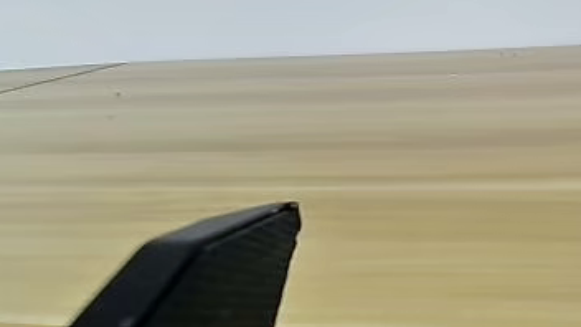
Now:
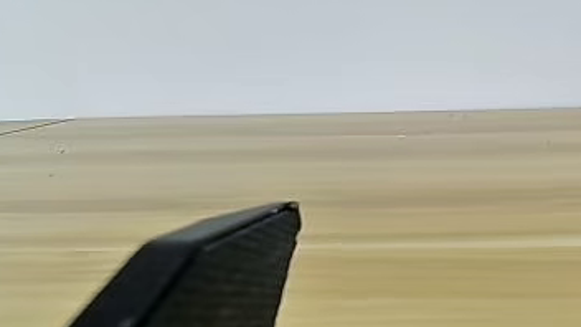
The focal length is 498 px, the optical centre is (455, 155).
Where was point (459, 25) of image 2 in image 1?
out of view
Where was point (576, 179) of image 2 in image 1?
out of view
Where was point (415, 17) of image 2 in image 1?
out of view
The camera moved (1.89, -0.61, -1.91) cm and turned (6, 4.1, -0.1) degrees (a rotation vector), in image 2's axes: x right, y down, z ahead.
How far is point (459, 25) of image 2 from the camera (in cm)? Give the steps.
In image 1: out of view, so can't triangulate
Estimated depth ≈ 54.4 cm
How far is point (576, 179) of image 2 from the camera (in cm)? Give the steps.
In image 1: out of view, so can't triangulate
Estimated depth ≈ 38.5 cm
